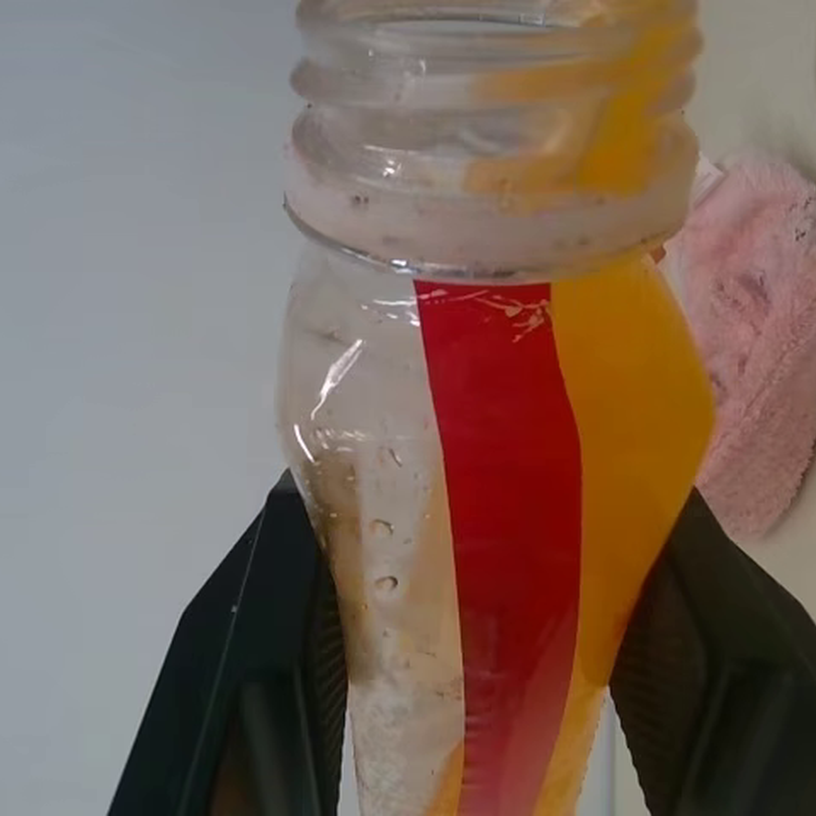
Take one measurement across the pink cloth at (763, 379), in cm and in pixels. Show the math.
True span: about 17.7 cm
Edges: (736, 160), (781, 516)
Span in the image = sqrt((781 - 736)^2 + (516 - 160)^2) = 359 px
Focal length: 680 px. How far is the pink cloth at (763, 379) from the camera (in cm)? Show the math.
Depth = focal length * true span / span in the image = 680 * 17.7 / 359 = 33.5 cm
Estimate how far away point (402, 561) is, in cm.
6.6
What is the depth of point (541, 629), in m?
0.07
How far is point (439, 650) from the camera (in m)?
0.07
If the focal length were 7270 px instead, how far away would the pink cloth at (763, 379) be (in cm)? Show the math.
Depth = focal length * true span / span in the image = 7270 * 17.7 / 359 = 358.4 cm
